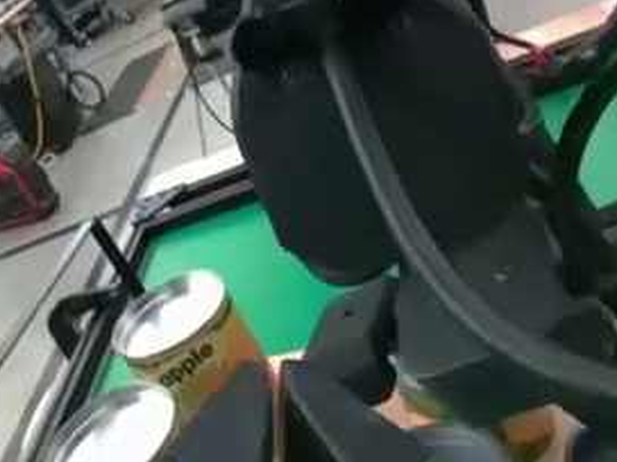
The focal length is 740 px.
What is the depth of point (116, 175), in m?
3.935
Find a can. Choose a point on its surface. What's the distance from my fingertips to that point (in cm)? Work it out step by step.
Where the fingertips would meet: pixel (273, 391), depth ~ 11.0 cm
Can: pixel (182, 334), depth ~ 36.9 cm
Ahead = object depth - fingertip depth = 36.9 - 11.0 = 25.9 cm
Right of the fingertips ~ -2.2 cm
Down from the fingertips ~ 1.7 cm
Distance = sqrt(ahead**2 + right**2 + down**2) = sqrt(25.9**2 + (-2.2)**2 + 1.7**2) = 26.0 cm
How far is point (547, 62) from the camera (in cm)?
69.4
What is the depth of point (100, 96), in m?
5.204
